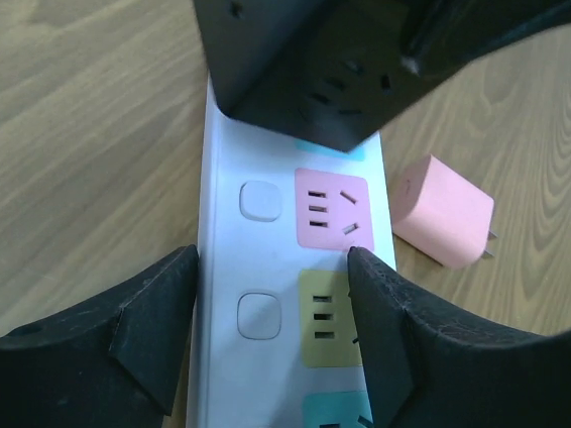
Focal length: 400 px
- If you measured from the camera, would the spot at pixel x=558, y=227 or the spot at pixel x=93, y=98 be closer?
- The spot at pixel x=93, y=98
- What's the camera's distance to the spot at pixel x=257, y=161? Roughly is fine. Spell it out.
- One hundred fifty-three millimetres
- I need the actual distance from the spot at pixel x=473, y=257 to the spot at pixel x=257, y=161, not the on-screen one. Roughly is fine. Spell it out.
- One hundred seventeen millimetres
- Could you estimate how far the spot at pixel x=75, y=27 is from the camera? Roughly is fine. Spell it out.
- One hundred seventy-nine millimetres
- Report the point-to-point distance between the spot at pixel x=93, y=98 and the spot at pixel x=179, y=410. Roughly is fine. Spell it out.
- One hundred thirty-two millimetres
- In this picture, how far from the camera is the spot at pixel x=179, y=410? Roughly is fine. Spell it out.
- One hundred forty millimetres
